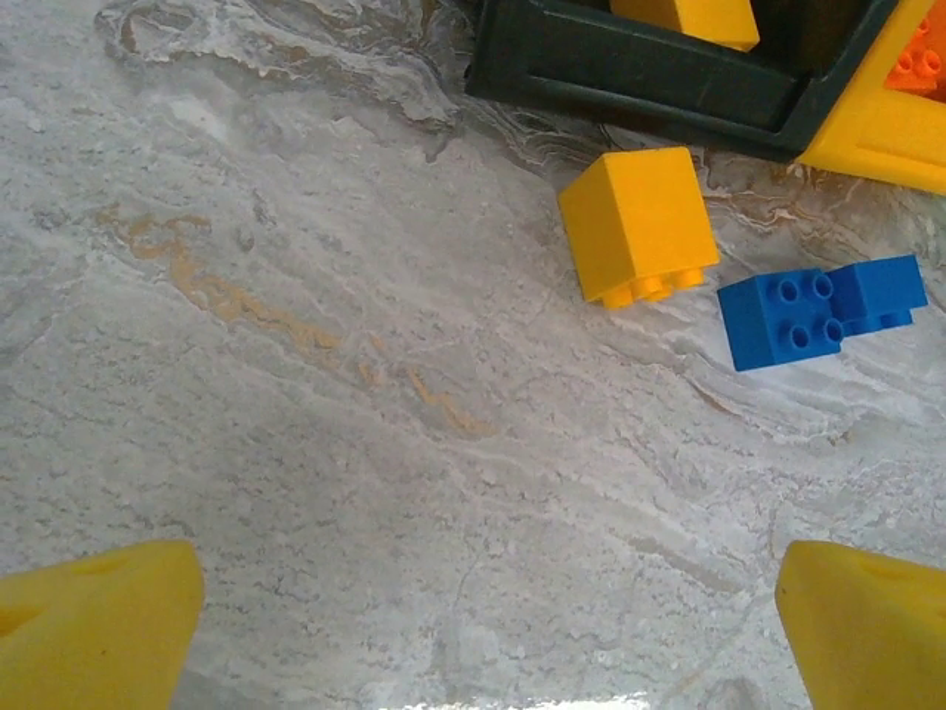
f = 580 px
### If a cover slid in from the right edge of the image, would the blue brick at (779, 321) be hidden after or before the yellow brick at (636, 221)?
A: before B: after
A

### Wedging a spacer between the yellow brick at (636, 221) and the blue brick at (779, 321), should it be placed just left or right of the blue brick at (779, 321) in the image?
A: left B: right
A

